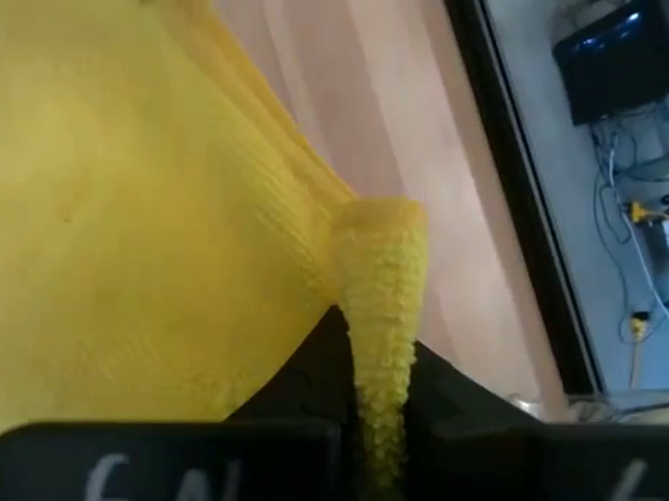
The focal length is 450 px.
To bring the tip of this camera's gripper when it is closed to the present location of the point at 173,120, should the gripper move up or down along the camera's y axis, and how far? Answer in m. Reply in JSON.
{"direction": "up", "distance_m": 0.060}

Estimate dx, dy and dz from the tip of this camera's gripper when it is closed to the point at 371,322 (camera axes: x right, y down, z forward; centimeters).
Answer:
(0.0, -0.5, -2.8)

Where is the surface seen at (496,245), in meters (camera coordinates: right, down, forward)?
(0.107, -0.003, 0.302)

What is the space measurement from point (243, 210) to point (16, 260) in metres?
0.07

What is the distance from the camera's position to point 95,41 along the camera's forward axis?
13.8cm

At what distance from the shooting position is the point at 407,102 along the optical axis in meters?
0.27

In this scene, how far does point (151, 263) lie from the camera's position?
141mm

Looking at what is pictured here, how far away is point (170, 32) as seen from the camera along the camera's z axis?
0.14 metres

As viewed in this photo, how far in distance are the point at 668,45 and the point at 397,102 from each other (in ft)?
8.71

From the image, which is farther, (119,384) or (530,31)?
(530,31)

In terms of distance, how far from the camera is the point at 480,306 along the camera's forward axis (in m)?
0.28

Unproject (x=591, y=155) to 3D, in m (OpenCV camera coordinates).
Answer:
(1.388, -0.517, 2.476)

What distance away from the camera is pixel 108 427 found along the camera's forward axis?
0.03 metres

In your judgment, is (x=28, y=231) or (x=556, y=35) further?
(x=556, y=35)

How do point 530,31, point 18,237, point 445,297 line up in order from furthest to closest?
point 530,31, point 445,297, point 18,237

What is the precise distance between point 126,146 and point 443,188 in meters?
0.19

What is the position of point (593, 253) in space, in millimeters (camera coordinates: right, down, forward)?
(1270, 17, 2256)

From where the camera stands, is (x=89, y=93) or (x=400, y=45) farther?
(x=400, y=45)

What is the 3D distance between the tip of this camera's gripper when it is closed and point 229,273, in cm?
5.3

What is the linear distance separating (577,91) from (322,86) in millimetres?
2733

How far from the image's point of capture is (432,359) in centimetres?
7.5

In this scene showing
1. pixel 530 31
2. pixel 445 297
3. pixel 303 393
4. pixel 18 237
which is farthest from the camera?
pixel 530 31

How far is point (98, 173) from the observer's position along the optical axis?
13.9 cm

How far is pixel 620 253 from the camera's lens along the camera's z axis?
2.44 meters

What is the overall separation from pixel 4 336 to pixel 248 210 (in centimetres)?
7.8

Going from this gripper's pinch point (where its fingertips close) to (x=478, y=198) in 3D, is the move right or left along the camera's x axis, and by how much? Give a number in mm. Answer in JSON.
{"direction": "right", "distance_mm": 88}

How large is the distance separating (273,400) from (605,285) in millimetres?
2592
